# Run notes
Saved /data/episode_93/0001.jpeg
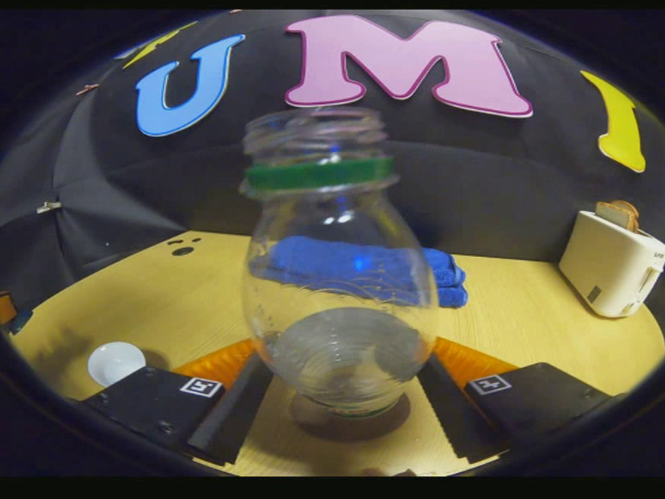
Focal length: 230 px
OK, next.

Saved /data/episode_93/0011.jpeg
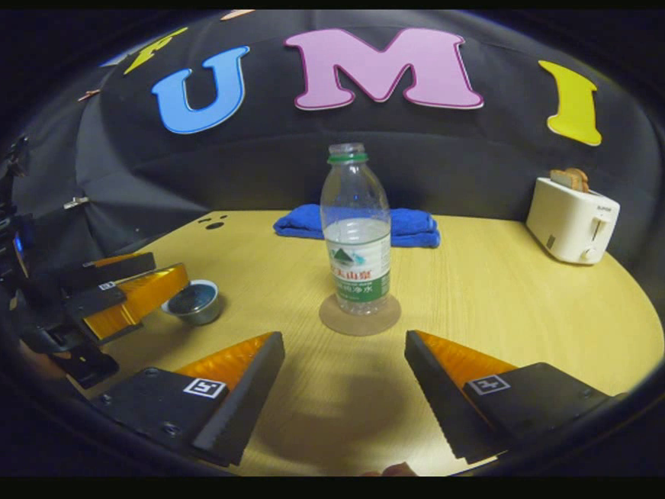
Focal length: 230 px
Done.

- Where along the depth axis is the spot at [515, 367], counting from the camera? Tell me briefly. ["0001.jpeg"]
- 6.7 centimeters or so.
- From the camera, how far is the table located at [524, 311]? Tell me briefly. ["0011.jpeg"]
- Maybe 21.1 centimeters.
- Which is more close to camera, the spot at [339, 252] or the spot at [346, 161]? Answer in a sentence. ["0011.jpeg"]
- The spot at [346, 161] is in front.
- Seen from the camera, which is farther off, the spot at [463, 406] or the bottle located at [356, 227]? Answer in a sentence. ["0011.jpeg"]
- The bottle located at [356, 227] is further.
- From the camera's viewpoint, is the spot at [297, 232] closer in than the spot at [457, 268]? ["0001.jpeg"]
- yes
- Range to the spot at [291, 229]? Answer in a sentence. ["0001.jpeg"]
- The spot at [291, 229] sits about 6.8 centimeters away.
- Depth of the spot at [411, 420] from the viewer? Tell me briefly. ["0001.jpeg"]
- Estimated at 12.8 centimeters.
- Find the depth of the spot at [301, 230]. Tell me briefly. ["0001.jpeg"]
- Maybe 6.7 centimeters.
